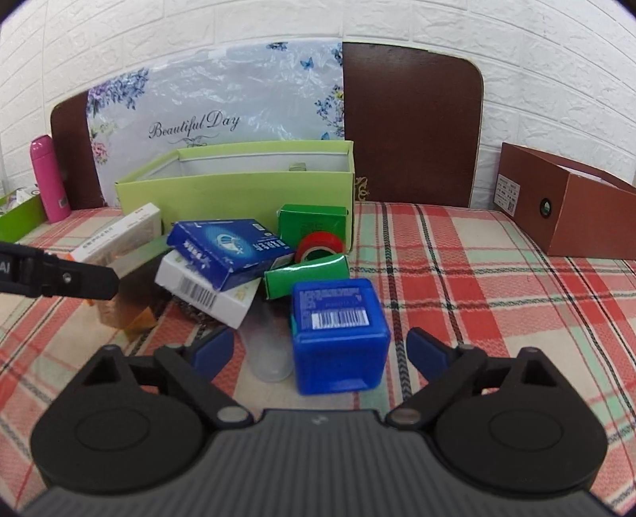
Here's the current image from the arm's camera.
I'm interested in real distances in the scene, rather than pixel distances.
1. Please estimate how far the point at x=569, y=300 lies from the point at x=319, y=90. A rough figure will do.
Estimated: 0.41 metres.
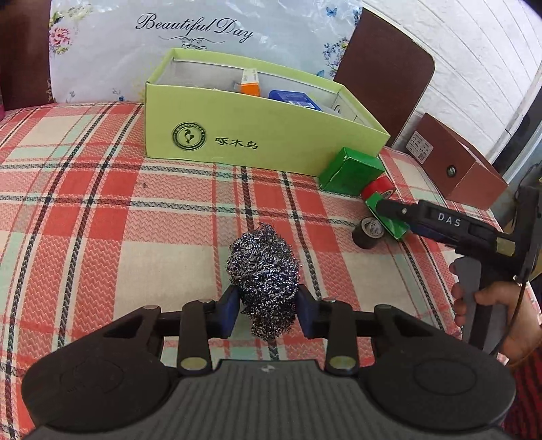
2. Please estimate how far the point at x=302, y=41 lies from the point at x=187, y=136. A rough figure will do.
Estimated: 0.25 metres.
